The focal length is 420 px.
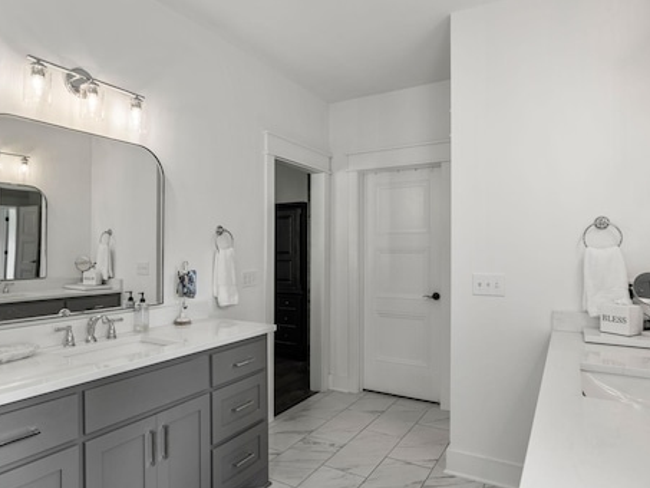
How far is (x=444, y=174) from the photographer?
3517mm

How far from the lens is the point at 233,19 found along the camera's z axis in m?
2.59

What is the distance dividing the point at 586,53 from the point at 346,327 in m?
2.69

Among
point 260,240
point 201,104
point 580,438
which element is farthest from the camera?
point 260,240

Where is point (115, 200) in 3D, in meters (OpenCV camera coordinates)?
(-1.07, -0.22, 2.13)

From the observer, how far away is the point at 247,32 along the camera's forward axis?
2738mm

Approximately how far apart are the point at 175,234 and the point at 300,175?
266 cm

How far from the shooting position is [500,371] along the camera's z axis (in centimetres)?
232

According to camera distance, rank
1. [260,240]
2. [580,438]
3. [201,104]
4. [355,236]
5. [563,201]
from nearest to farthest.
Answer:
[580,438], [563,201], [201,104], [260,240], [355,236]

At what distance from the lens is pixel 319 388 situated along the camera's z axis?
387 cm

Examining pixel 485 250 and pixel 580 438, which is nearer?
pixel 580 438

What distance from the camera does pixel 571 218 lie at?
86.4 inches

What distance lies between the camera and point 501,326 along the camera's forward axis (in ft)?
7.65

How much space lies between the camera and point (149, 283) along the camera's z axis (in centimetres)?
227

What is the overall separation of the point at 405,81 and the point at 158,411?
301 cm

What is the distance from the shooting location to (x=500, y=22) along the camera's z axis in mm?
2396

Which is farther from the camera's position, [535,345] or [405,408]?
[405,408]

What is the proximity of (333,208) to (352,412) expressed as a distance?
1.81 metres

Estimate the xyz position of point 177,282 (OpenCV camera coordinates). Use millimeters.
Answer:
(-857, 223, 2411)

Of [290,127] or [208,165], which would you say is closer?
[208,165]

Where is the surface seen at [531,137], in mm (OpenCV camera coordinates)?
(1122, -578, 2299)

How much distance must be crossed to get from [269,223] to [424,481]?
2002 millimetres

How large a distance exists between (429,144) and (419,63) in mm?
643
